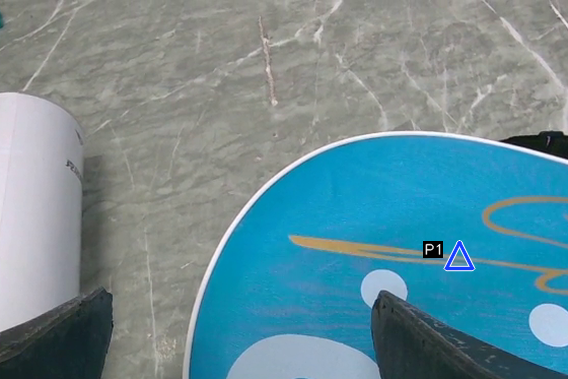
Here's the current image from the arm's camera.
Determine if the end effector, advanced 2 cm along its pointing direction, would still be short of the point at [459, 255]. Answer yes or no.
Yes.

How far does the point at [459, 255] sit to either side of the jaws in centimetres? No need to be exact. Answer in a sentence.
The side-to-side move that centers the gripper on the point at [459, 255] is 10 cm to the right.

